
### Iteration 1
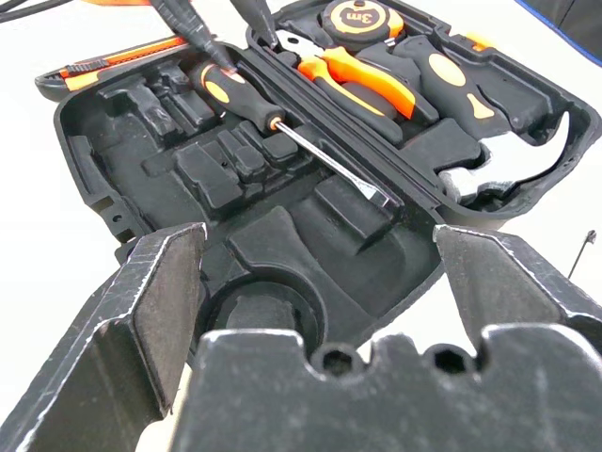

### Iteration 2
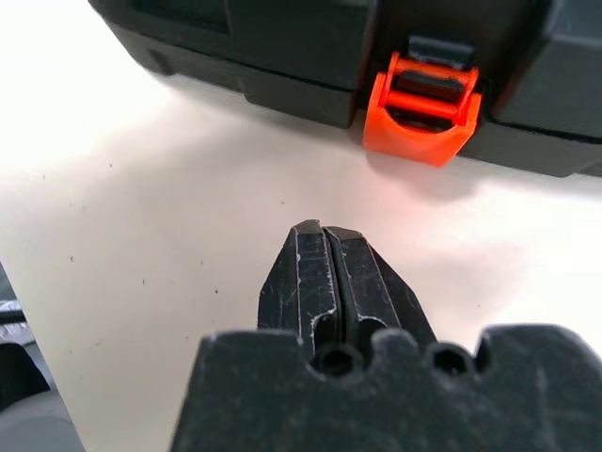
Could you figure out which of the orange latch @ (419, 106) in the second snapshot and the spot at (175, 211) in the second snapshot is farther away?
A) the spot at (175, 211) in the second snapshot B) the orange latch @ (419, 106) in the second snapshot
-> A
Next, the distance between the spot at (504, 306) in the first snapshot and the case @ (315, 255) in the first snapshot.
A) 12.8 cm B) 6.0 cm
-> A
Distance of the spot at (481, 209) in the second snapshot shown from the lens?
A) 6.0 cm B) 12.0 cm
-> B
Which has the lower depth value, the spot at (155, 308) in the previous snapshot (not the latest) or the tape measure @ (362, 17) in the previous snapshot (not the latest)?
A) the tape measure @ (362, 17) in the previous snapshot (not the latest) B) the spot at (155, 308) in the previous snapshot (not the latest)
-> B
